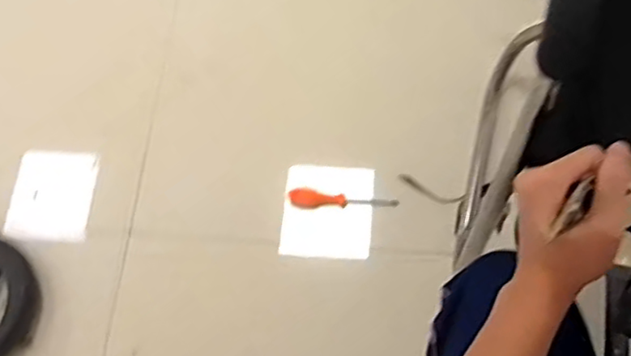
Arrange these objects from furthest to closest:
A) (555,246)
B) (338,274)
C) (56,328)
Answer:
1. (338,274)
2. (56,328)
3. (555,246)

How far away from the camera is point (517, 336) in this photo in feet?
1.423

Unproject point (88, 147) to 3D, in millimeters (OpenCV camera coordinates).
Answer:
(-499, -67, 1452)

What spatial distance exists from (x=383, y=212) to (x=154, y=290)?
0.445 meters

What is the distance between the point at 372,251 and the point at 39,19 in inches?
35.63

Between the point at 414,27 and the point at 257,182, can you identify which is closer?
the point at 257,182

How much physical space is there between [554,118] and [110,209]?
0.822 metres

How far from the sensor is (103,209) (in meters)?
1.196

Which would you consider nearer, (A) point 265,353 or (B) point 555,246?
(B) point 555,246

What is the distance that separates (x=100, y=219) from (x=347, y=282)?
18.72 inches

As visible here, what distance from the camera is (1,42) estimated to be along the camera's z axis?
4.807 ft

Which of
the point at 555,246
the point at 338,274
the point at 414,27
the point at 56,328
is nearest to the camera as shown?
the point at 555,246

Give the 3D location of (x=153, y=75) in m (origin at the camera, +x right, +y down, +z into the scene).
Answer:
(-0.372, -0.236, 1.517)

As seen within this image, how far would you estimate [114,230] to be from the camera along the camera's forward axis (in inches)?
46.80

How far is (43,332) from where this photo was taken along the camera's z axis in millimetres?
1151

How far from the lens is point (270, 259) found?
127.0 centimetres

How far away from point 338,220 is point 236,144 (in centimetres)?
29.7

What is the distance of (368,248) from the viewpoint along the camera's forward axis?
1.248 meters

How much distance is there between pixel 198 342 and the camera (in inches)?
46.87

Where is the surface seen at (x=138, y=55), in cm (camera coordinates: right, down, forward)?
(-40.6, -28.0, 151.5)

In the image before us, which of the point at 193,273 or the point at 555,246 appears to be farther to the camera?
the point at 193,273

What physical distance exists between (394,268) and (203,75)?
570 mm

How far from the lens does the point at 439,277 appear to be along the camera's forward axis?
122.7 centimetres
